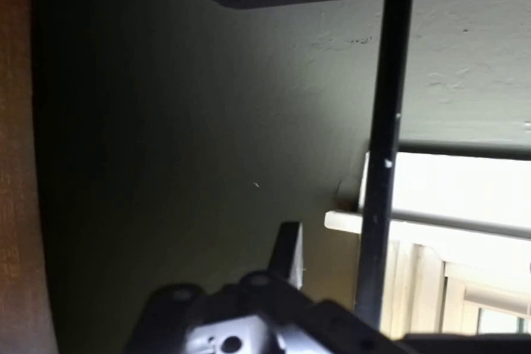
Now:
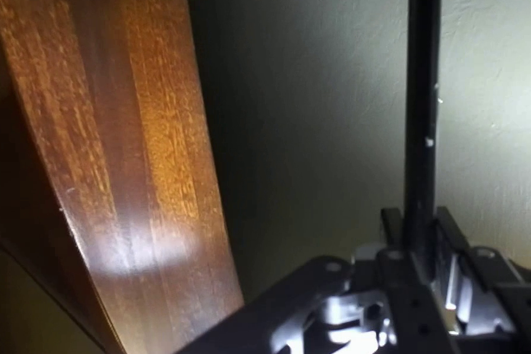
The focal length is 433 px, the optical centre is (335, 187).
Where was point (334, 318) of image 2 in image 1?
moved
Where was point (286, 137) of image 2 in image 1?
[136, 195]
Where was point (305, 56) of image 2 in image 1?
[158, 129]
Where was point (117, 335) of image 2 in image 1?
out of view
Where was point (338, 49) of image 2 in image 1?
[185, 129]
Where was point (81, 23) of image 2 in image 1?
out of view
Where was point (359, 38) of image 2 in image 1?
[202, 124]
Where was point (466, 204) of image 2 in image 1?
hidden
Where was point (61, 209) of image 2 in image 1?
out of view
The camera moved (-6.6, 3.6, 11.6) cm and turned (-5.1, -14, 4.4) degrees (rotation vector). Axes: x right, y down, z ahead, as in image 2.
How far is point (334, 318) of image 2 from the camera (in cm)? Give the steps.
Match in image 1: it moved, so can't triangulate
Estimated depth ≈ 12.1 cm
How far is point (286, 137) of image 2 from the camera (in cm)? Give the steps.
Match in image 1: (136, 195)
Lens distortion: small
Without the rotation = (136, 195) rotated by (5.1, 14, -4.4) degrees = (253, 167)
Shift in x = 253 − 286 = -33 px
Pixels from centre = 253 − 335 = -82 px
Depth = (focal length × move right − pixels from centre × move ahead) / shift = (433 × (-6.6) − (-82) × 11.6) / (-33) = (-2857.8 − (-951.2)) / (-33) = -1906.6 / (-33) = 57.8 cm
